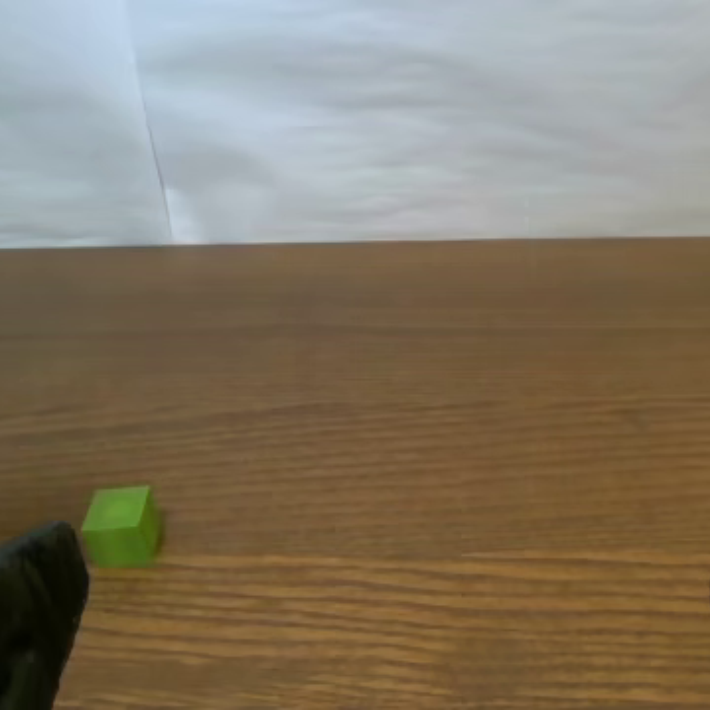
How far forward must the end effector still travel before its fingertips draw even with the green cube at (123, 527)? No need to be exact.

I'd say 6 inches.

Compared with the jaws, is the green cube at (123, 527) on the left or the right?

From what I can see, left.

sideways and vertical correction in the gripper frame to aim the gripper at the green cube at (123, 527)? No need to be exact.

You'd move 5 inches left and 5 inches down.

